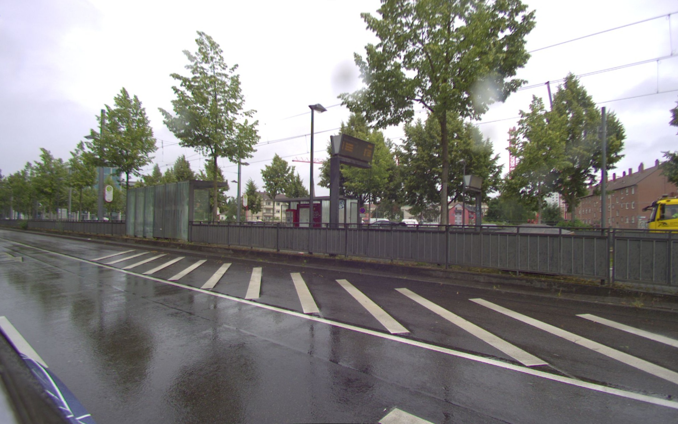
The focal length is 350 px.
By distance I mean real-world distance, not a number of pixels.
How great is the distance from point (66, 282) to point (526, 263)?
1021 centimetres

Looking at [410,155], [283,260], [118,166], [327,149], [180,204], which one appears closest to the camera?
[283,260]

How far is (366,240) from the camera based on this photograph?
9.13 m

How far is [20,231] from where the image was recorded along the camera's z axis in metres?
38.5

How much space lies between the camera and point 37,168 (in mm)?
33879

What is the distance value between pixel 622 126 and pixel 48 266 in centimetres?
3258

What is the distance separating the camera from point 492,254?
7102 millimetres

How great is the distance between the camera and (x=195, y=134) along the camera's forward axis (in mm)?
13598

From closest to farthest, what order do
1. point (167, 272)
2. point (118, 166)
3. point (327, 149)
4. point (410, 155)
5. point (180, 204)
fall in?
point (167, 272) < point (180, 204) < point (118, 166) < point (410, 155) < point (327, 149)

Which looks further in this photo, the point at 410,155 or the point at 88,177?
the point at 410,155

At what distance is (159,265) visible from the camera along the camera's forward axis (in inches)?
445

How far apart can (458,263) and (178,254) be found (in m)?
11.1

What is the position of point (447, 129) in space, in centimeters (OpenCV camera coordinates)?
(268, -187, 829)

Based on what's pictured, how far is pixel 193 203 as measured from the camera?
51.4 feet

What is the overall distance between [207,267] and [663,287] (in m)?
13.3

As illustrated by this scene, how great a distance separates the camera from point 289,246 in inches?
436

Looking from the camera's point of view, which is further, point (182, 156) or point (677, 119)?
point (182, 156)

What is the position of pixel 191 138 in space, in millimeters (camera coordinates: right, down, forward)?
(-5628, -2763, 13907)

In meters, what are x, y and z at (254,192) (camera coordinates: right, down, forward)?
(-11.66, -2.70, 51.71)

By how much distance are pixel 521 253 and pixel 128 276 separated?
928 cm

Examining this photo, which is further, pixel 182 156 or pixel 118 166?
pixel 182 156

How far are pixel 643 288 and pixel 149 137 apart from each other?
2449 cm

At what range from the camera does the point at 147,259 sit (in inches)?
509
